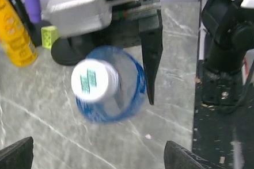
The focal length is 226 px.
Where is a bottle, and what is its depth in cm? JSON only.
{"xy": [123, 97], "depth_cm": 18.6}
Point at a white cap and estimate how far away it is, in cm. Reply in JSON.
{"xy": [92, 80], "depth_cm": 15.9}
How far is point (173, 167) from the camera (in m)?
0.126
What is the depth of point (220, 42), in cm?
35.8
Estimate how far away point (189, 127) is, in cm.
39.2
